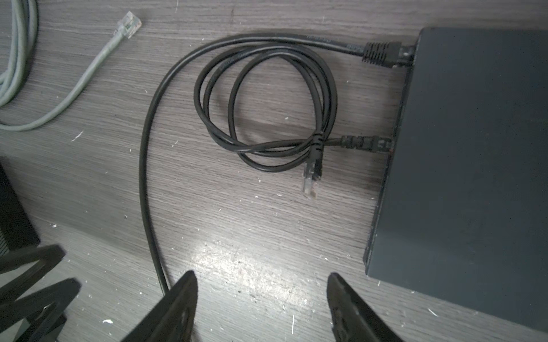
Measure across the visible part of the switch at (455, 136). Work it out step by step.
Physical span ~ 16.1 cm
Endpoints: (455, 28), (455, 303)
Span in pixels = 303 - 28 = 275 px
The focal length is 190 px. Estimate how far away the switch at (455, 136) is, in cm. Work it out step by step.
Depth = focal length * physical span / span in pixels = 190 * 16.1 / 275 = 11.1 cm
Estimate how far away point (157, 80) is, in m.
0.20
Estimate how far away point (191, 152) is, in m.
0.20
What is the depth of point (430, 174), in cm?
12.3
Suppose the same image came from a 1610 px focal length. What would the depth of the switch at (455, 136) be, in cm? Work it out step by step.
Depth = focal length * physical span / span in pixels = 1610 * 16.1 / 275 = 94.3 cm
